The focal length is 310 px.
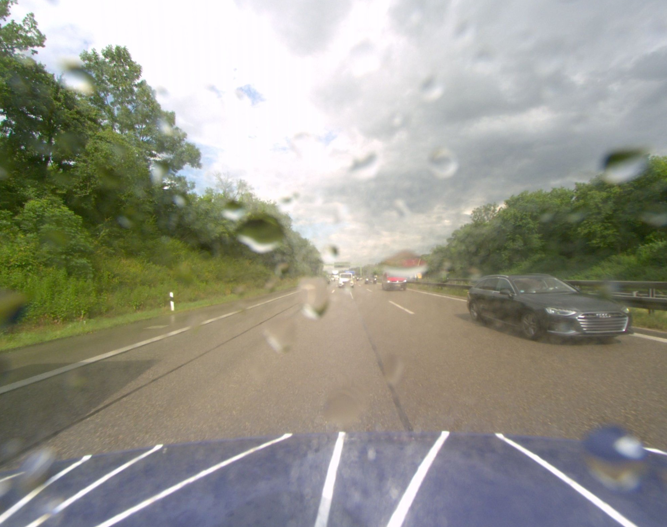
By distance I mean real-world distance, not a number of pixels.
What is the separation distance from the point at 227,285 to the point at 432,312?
23.2 m

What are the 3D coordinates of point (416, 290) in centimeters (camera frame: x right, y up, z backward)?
(820, -269, -2984)

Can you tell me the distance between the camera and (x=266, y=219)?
173 feet

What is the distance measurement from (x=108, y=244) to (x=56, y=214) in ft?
23.4

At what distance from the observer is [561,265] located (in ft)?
155

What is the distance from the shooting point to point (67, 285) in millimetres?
13647

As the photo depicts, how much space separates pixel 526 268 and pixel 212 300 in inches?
2213

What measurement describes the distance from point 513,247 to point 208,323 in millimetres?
66302

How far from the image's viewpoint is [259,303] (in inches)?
792

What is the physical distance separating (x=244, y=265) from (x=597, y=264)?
4747 cm

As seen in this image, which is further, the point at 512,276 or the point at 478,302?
the point at 512,276

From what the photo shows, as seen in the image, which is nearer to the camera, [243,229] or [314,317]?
[314,317]

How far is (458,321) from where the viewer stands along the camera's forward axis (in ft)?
33.1

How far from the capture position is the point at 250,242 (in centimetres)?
4711

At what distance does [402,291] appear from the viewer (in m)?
28.7

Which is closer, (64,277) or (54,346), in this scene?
(54,346)

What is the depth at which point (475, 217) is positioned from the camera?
77116mm

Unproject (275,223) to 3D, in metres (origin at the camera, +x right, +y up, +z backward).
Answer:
(-10.61, 7.10, -56.92)

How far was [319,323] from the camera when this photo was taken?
425 inches

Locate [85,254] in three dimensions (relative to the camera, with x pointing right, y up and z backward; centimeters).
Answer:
(-1200, 40, -1526)

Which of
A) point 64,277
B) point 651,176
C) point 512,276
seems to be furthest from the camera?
point 512,276

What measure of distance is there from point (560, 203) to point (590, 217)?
19.8m

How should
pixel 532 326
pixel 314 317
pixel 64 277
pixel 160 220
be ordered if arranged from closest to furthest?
pixel 532 326, pixel 314 317, pixel 64 277, pixel 160 220
